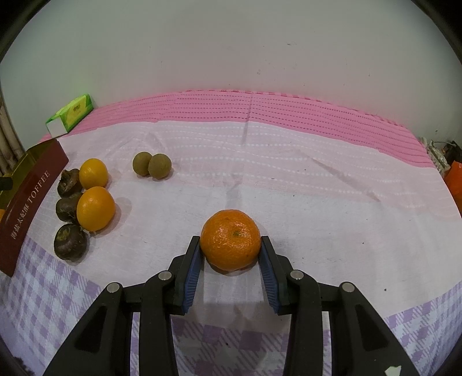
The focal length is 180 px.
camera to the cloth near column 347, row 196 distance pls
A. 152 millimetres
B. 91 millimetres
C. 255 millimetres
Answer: A
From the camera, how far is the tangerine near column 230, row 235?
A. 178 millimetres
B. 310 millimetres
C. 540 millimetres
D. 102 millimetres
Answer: D
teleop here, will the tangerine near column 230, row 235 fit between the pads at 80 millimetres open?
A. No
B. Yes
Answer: B
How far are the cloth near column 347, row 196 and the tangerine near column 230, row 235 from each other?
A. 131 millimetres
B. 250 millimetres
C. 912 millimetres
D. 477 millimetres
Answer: A
